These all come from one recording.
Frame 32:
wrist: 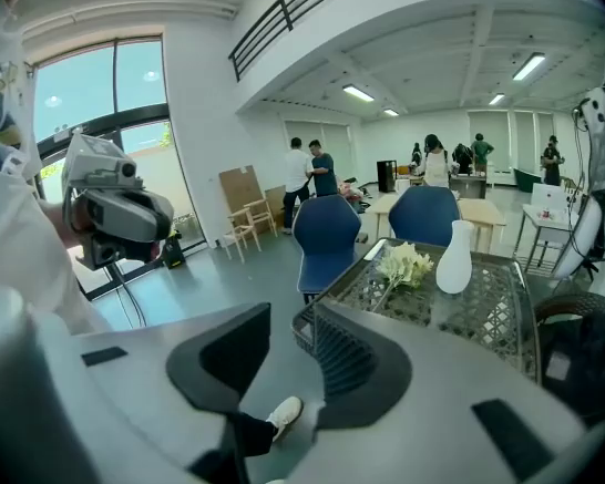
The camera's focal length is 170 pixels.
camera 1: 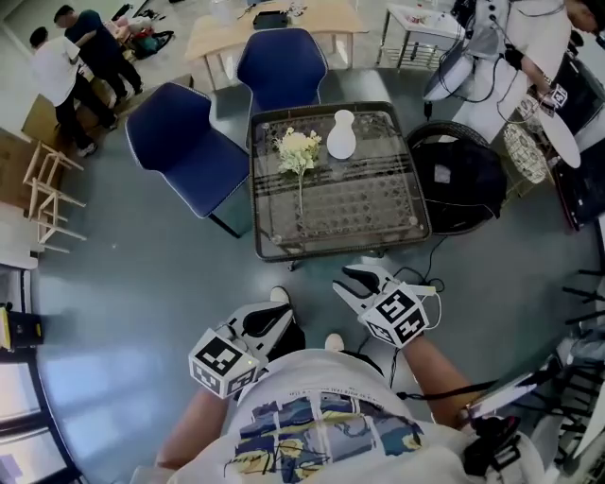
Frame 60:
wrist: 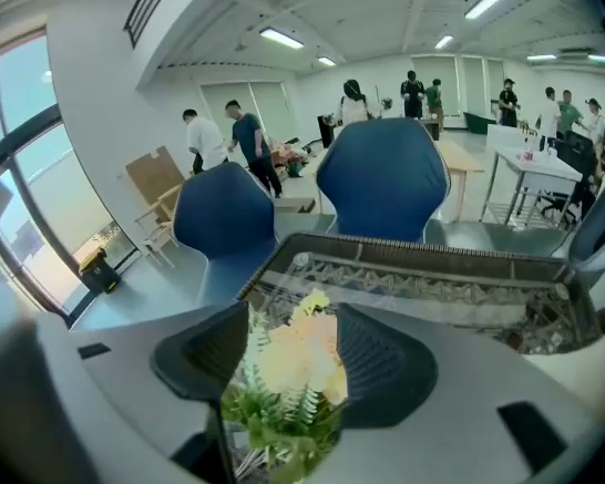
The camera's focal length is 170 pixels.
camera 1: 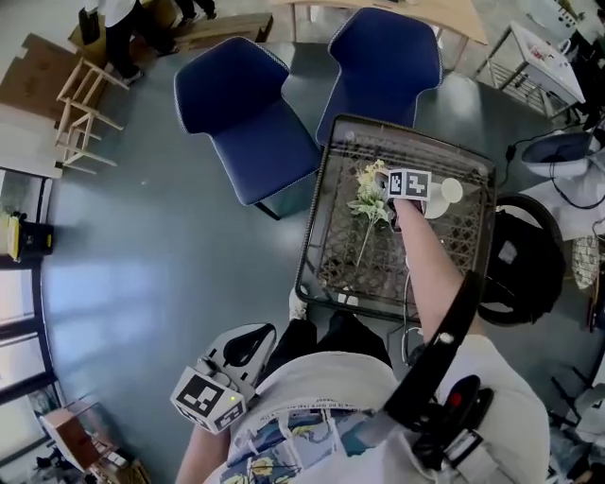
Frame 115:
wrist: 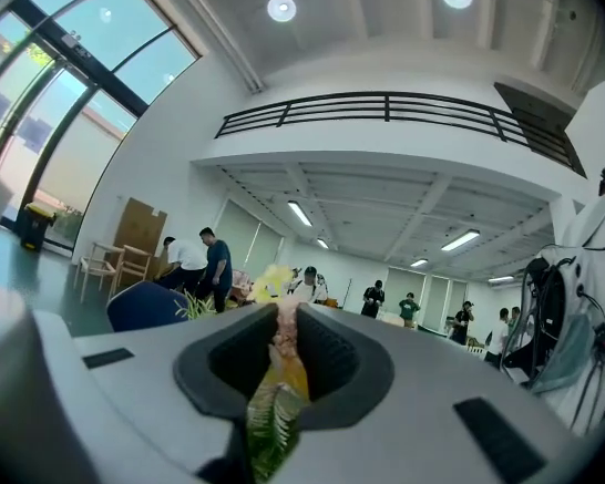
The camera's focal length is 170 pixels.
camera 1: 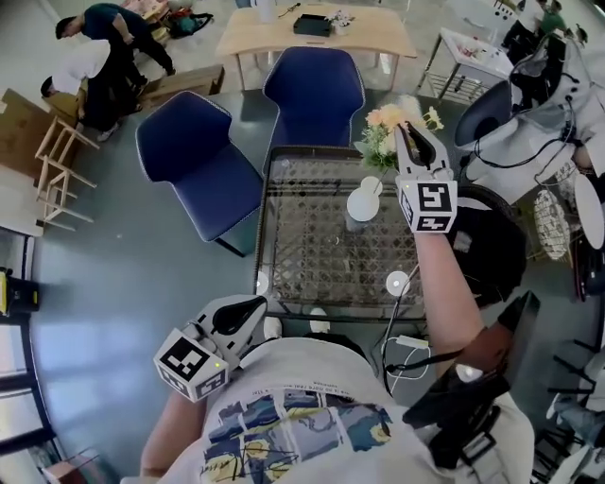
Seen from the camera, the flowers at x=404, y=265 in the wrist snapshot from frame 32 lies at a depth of 0.47 m.
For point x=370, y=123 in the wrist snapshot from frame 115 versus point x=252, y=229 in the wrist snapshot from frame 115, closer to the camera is point x=370, y=123 in the wrist snapshot from frame 115.
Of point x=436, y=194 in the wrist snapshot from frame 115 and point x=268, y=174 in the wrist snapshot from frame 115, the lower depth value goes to point x=436, y=194 in the wrist snapshot from frame 115.
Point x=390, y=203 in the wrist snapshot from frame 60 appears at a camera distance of 0.54 m.
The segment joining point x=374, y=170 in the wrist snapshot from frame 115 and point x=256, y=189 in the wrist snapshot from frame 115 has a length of 2.83 m.
